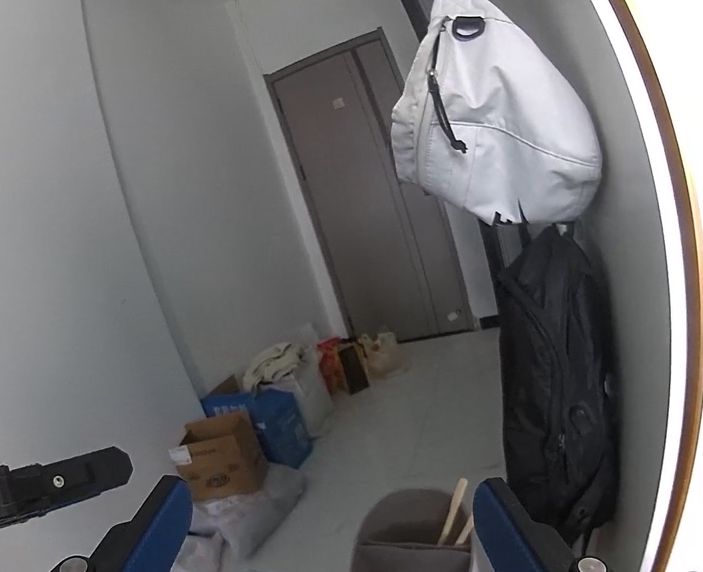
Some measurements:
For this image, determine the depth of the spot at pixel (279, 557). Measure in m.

1.011m or so.

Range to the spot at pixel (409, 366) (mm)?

2246mm, roughly.

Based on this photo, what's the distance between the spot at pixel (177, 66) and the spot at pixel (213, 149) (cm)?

approx 53.4cm

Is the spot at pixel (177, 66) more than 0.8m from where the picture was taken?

yes

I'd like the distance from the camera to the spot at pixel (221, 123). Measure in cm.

The depth is 211.5cm.

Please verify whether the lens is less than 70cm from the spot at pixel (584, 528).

yes

